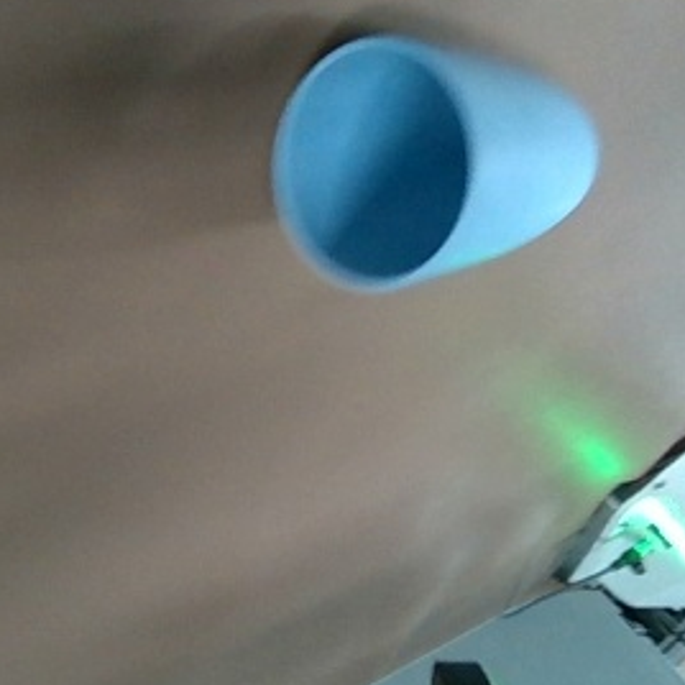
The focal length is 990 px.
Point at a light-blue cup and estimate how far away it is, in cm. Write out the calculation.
Pixel: (425, 162)
Edges: (276, 198), (572, 100)
Apparent span = sqrt((572 - 276)^2 + (198 - 100)^2) = 312 px
Actual span ≈ 11.2 cm
Depth = focal length * actual span / apparent span = 990 * 11.2 / 312 = 35.5 cm
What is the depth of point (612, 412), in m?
0.765
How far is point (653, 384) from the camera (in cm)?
77.1
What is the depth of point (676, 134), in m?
0.504
